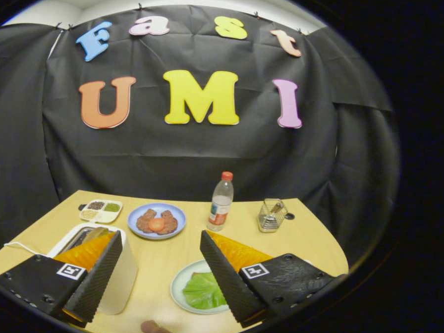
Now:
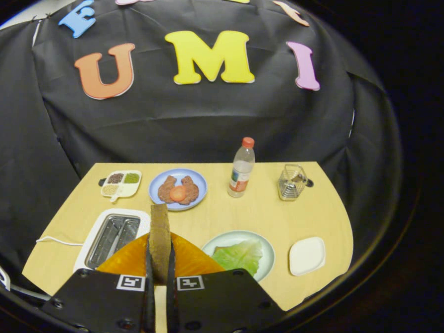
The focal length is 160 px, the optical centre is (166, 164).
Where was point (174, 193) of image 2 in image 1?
[152, 224]
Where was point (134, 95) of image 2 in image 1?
[126, 129]
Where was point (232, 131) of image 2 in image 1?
[214, 171]
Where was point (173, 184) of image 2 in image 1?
[152, 216]
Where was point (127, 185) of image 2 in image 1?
[107, 213]
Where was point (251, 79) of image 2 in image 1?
[236, 121]
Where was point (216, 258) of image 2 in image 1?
[194, 282]
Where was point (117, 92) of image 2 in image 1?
[111, 124]
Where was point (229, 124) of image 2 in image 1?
[211, 164]
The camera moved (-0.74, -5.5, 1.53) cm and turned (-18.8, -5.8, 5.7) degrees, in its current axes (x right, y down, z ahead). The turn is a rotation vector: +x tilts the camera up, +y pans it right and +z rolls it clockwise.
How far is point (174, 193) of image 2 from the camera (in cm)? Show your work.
In image 1: (152, 224)
Lens distortion: too large to triangulate
Estimated depth ≈ 52.3 cm
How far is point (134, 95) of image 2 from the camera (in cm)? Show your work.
In image 1: (126, 129)
Lens distortion: too large to triangulate
Estimated depth ≈ 66.3 cm
